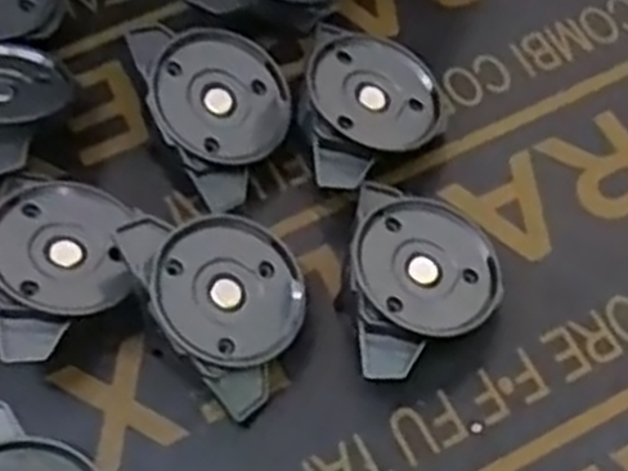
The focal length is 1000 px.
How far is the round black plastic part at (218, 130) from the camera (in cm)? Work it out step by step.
Edge pixels: (145, 28), (243, 205)
True size: about 6.2 cm
Size in the image = sqrt((243 - 145)^2 + (205 - 28)^2) = 202 px
Distance = focal length * true size / size in the image = 1000 * 6.2 / 202 = 30.7 cm
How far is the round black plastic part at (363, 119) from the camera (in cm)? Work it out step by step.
Edge pixels: (352, 31), (352, 190)
True size: about 4.9 cm
Size in the image = 190 - 31 = 159 px
Distance = focal length * true size / size in the image = 1000 * 4.9 / 159 = 30.8 cm
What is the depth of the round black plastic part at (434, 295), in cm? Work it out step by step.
Edge pixels: (383, 186), (383, 381)
True size: about 5.5 cm
Size in the image = 381 - 186 = 195 px
Distance = focal length * true size / size in the image = 1000 * 5.5 / 195 = 28.2 cm
